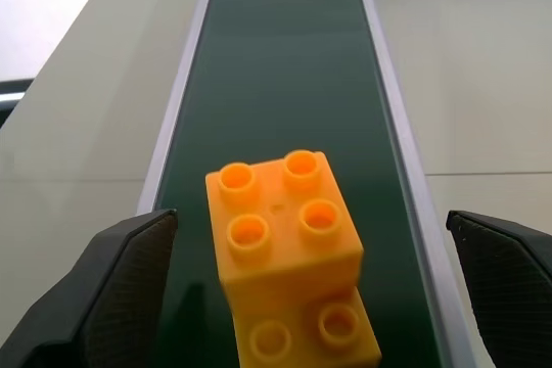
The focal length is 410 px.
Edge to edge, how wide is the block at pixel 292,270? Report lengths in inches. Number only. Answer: 1.1
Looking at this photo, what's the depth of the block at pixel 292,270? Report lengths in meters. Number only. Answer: 0.077
